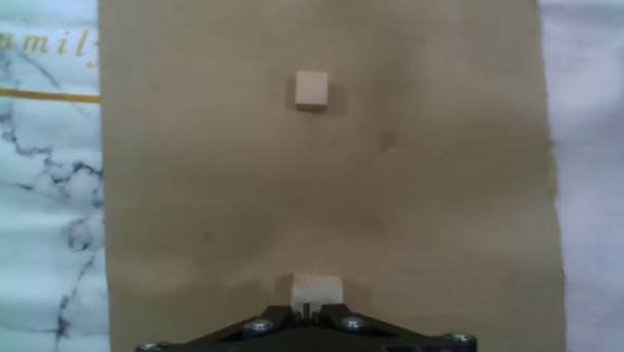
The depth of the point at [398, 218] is 31.0 cm.
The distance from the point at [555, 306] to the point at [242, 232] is 20.7 cm.
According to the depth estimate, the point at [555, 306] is 31.0 cm from the camera.
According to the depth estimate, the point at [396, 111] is 31.3 cm from the camera.
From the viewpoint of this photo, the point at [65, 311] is 31.2 cm away.
